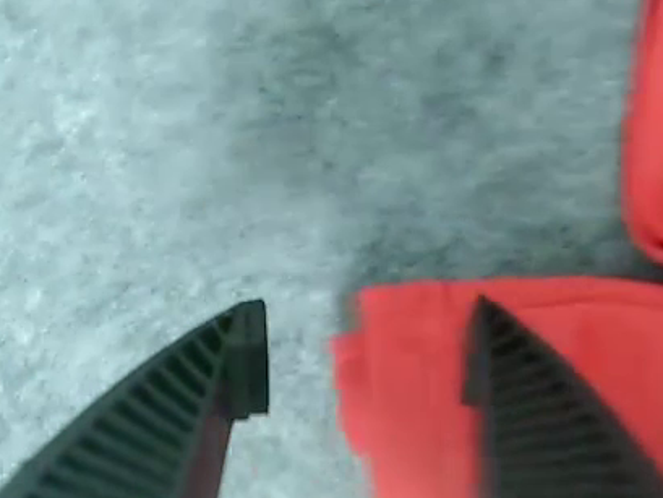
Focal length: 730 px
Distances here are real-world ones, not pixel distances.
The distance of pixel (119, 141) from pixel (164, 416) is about 0.078 m.
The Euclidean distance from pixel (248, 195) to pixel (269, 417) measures 0.050 m.
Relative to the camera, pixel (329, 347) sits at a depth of 0.160 m.
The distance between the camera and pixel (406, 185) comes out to 0.153 m.
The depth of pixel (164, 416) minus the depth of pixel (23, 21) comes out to -0.056 m.
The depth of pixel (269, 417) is 0.165 m.
